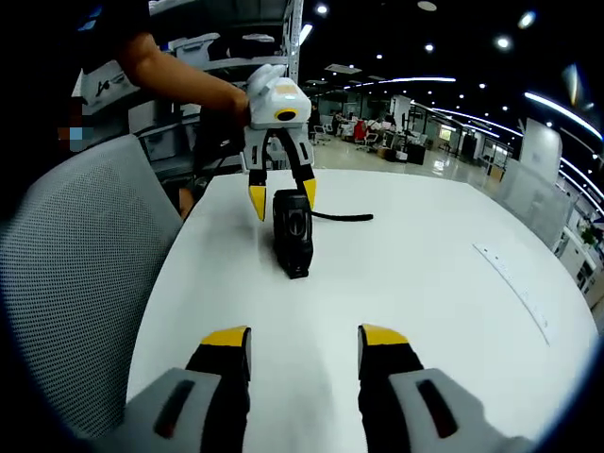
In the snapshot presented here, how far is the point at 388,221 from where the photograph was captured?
37.0 centimetres

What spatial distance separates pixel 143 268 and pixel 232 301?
0.16m

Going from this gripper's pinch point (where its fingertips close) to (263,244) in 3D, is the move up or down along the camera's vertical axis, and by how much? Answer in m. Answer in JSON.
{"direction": "up", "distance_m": 0.044}

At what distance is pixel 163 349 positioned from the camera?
0.14 m

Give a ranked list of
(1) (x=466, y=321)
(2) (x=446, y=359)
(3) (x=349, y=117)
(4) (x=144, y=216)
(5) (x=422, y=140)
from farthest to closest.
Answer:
1. (3) (x=349, y=117)
2. (5) (x=422, y=140)
3. (4) (x=144, y=216)
4. (1) (x=466, y=321)
5. (2) (x=446, y=359)

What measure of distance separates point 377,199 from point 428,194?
0.22 meters

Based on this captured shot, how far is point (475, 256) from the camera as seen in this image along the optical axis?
0.939 feet

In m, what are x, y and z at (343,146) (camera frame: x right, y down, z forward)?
(0.991, -2.243, 4.781)

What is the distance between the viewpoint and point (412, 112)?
4568 millimetres

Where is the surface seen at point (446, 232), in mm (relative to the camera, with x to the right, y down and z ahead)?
(301, -1, 350)

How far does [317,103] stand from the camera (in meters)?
5.19

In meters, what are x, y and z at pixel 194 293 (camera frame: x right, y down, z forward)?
(-0.133, 0.073, 0.206)

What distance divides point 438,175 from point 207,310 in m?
4.62

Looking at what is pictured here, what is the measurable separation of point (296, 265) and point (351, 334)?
0.10 metres

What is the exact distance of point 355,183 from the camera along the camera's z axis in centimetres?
53.3

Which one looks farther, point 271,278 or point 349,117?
point 349,117

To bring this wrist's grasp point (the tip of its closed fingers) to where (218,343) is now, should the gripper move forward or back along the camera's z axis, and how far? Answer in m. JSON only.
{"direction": "back", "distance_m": 0.044}

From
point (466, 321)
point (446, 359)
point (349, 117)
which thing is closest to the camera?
point (446, 359)

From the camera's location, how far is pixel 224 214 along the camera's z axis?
0.36 metres

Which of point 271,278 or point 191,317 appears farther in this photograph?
point 271,278

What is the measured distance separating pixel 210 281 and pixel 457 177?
491.5cm

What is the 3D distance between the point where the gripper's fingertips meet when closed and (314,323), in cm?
7.3

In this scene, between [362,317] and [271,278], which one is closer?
[362,317]

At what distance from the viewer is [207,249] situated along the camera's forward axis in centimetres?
27.6

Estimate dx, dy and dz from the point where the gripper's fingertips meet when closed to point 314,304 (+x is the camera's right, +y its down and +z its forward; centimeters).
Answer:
(0.6, 1.7, 8.5)

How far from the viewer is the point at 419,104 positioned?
4457 mm

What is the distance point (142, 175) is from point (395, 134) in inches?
199.90
